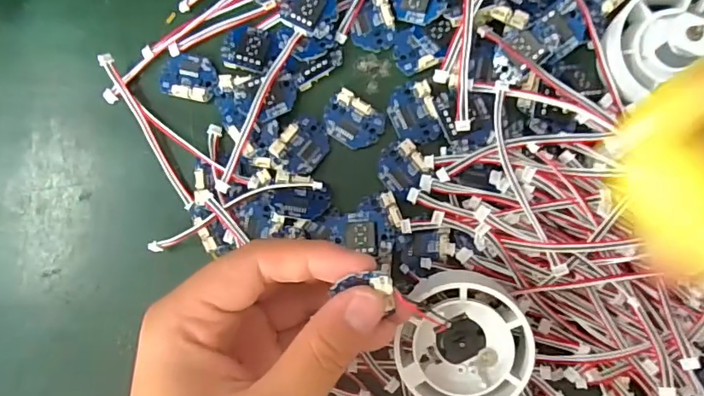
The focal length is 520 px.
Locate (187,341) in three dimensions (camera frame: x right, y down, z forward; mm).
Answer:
(-54, 47, 169)

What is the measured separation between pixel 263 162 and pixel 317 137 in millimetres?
29

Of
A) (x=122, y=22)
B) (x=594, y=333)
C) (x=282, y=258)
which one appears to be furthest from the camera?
(x=122, y=22)

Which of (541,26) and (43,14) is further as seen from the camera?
(43,14)

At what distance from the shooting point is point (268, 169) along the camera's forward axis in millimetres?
252

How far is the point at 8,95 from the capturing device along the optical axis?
0.928ft

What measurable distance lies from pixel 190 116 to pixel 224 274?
0.115 metres

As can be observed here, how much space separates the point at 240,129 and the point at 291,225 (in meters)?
0.052

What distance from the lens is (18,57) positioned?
11.02 inches

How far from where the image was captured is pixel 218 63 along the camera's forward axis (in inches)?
10.32

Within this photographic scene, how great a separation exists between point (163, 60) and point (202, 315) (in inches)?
5.95

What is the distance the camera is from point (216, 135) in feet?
0.845

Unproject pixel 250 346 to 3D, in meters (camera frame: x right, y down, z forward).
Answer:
(-0.039, 0.057, 0.200)

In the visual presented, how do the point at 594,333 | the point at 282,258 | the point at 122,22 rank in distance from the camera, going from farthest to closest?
1. the point at 122,22
2. the point at 594,333
3. the point at 282,258

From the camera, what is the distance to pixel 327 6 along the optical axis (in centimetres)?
24.8

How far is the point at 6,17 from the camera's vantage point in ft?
0.912

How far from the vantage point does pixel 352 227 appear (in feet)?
0.793

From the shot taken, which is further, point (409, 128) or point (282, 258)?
point (409, 128)

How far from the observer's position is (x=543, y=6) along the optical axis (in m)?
0.240

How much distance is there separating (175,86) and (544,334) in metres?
0.207

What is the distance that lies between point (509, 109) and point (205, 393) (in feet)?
0.587

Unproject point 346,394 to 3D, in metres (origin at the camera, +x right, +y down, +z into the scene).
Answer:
(-0.003, 0.091, 0.240)

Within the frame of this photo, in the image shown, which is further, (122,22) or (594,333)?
(122,22)
